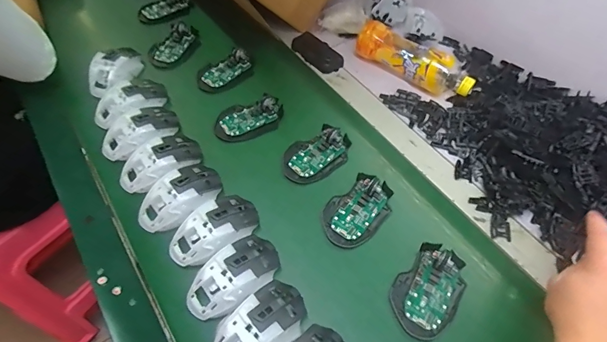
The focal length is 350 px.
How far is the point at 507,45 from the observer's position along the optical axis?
0.643 metres

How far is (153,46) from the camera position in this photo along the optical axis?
0.667 m

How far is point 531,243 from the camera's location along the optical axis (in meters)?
0.478

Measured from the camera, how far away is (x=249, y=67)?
0.648m

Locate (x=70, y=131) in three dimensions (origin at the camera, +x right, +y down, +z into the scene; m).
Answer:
(-0.431, -0.072, 0.652)

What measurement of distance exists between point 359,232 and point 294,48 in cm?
38.8

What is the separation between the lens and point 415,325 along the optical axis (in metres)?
0.408

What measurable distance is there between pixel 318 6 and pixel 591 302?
2.030 feet

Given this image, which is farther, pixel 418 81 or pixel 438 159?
pixel 418 81

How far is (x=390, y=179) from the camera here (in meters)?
0.528

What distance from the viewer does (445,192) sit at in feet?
1.712

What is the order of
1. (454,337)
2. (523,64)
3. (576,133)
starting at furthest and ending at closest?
(523,64), (576,133), (454,337)

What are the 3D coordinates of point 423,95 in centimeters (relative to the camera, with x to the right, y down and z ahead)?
(21.0, -13.3, 62.0)

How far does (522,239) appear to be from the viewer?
18.93 inches

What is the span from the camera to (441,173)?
0.539 metres

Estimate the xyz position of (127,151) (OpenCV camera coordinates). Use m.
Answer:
(-0.257, -0.028, 0.515)

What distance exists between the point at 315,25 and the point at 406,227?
44.7 centimetres

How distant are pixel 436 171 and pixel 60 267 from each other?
2.806 feet

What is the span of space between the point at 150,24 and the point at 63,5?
20.1 cm

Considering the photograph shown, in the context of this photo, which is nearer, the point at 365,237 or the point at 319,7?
the point at 365,237

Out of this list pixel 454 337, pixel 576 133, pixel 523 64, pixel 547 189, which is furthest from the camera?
pixel 523 64

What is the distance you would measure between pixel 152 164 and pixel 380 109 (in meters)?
0.373

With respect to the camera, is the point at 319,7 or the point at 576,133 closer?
the point at 576,133
